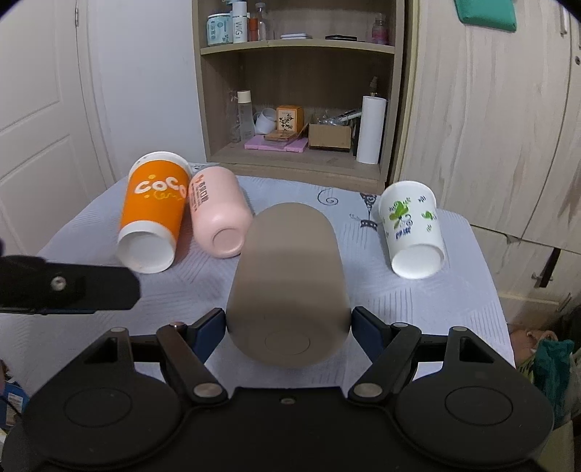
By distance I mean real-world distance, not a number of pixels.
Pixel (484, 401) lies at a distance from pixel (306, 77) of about 89.1 cm.
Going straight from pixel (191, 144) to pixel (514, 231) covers 122.1 cm.
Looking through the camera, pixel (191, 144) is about 107.2 cm away.
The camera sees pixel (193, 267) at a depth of 25.3 cm.
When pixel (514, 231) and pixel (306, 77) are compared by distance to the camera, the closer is pixel (514, 231).
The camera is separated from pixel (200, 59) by 51.2 cm.
